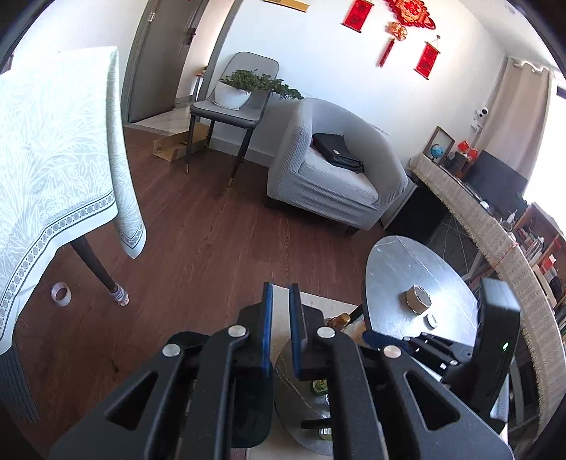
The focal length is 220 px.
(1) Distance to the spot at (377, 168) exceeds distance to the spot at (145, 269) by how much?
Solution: Around 47.6 cm
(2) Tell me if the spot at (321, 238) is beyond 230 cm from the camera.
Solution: No
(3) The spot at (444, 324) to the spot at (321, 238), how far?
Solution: Around 96.3 cm
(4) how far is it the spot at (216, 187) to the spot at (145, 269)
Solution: Around 68.1 cm
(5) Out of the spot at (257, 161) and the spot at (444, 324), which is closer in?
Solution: The spot at (444, 324)
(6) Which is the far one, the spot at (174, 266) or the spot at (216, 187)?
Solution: The spot at (216, 187)
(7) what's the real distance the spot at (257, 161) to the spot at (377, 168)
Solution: Around 90.8 cm
